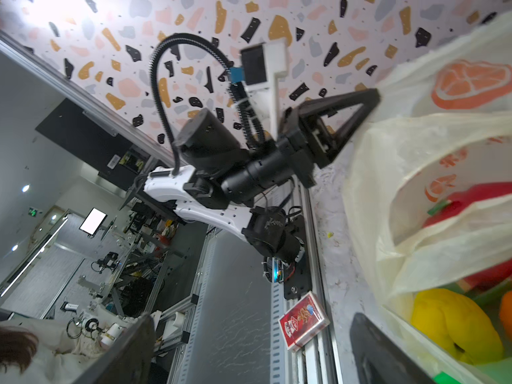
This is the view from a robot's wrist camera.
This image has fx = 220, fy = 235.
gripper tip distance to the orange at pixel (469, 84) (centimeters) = 22
